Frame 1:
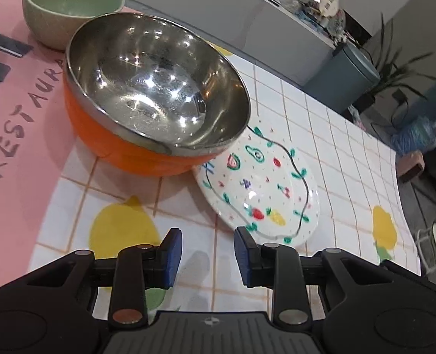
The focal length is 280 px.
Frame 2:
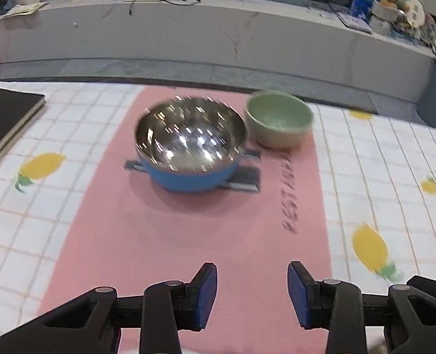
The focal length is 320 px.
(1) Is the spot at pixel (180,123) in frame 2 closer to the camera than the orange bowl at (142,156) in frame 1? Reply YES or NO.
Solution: NO
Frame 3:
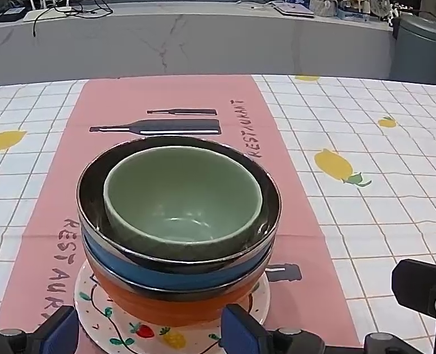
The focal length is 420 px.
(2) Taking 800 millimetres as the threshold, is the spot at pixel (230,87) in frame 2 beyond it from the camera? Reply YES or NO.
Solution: YES
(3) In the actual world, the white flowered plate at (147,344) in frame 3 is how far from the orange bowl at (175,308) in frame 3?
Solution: 62 millimetres
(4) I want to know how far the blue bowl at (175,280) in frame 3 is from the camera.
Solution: 212 millimetres
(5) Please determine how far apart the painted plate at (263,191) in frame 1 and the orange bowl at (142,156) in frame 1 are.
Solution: 139 millimetres
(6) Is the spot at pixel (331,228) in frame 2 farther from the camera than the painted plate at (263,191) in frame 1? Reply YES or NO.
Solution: YES
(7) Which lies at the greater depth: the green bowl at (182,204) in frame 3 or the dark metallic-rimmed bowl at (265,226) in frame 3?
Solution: the green bowl
